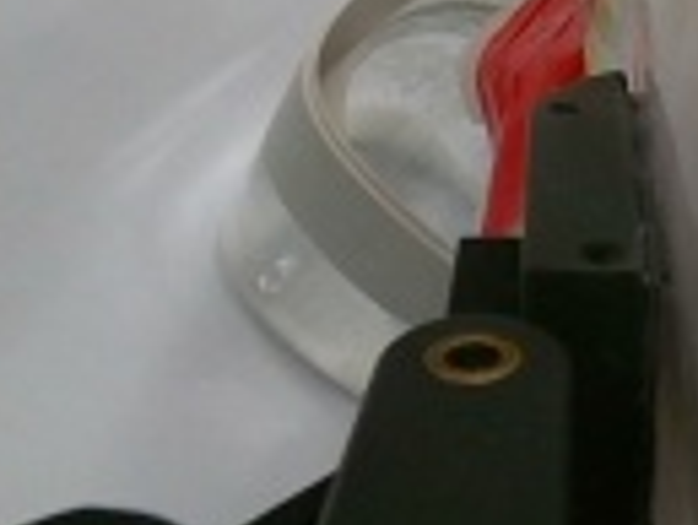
Determine whether the spot at pixel (x=110, y=67) or the spot at pixel (x=343, y=300) is closer to the camera.
the spot at pixel (x=343, y=300)
Determine whether the spot at pixel (x=13, y=121) or the spot at pixel (x=370, y=94) is closer to the camera.
the spot at pixel (x=370, y=94)
Determine whether the spot at pixel (x=148, y=116) or the spot at pixel (x=560, y=419) is closer to the camera.
the spot at pixel (x=560, y=419)
